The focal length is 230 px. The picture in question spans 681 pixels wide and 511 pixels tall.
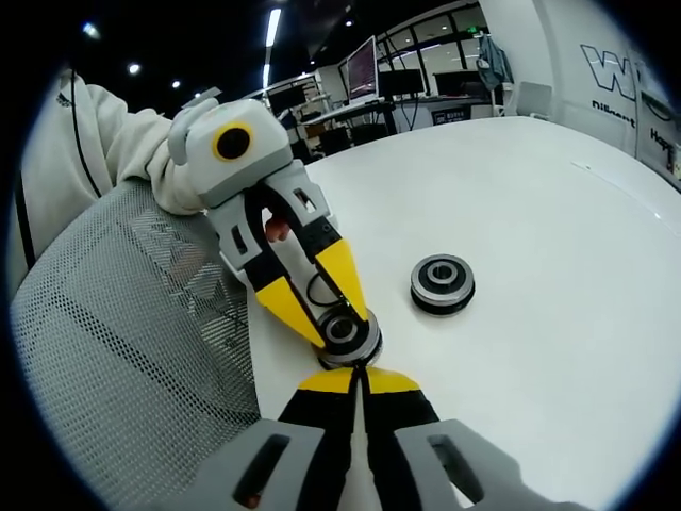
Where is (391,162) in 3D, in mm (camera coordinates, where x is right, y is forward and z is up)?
(74, 378, 180)

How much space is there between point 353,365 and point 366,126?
2.66m

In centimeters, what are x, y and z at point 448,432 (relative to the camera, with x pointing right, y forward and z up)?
(2.8, 4.6, -4.9)

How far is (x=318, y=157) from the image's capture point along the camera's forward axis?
142.38 inches

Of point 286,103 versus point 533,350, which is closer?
point 533,350

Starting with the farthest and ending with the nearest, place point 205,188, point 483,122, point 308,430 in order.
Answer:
point 483,122 > point 205,188 > point 308,430

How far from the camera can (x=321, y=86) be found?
14.005ft

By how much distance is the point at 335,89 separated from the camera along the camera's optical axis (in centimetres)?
437.2

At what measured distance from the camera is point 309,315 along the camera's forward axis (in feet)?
0.40

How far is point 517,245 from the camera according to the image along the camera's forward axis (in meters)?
0.15

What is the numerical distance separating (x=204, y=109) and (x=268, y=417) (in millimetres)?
223

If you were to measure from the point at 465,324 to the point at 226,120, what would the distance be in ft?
0.65

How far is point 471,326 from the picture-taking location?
0.12 meters

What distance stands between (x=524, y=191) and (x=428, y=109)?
1.95m

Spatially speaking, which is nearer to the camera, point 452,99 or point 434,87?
point 452,99

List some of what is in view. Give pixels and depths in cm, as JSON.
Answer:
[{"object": "wheel", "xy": [350, 333], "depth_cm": 12.1}]

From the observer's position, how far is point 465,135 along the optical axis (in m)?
0.44

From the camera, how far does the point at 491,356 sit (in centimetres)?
10.2
